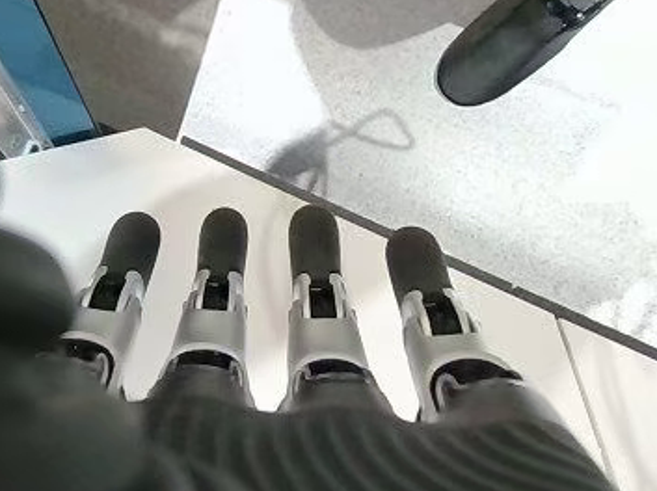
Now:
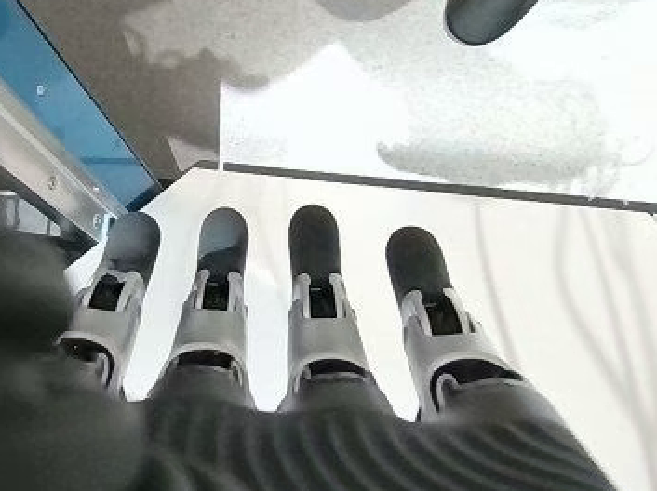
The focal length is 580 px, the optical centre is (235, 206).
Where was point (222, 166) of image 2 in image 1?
[179, 138]
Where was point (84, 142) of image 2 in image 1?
[21, 57]
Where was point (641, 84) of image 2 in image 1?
[594, 192]
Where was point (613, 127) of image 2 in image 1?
[555, 225]
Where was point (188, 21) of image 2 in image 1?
out of view
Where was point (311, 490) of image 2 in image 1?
on the gripper
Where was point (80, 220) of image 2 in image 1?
out of view
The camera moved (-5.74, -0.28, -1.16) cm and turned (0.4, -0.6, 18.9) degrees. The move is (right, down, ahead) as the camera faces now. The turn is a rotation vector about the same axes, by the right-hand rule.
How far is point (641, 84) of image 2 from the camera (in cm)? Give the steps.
Match in image 1: (594, 192)
Lens distortion: too large to triangulate
Depth by eye: about 51.6 cm
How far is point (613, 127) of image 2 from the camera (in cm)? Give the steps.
Match in image 1: (555, 225)
Lens distortion: too large to triangulate
Depth by eye: about 53.3 cm
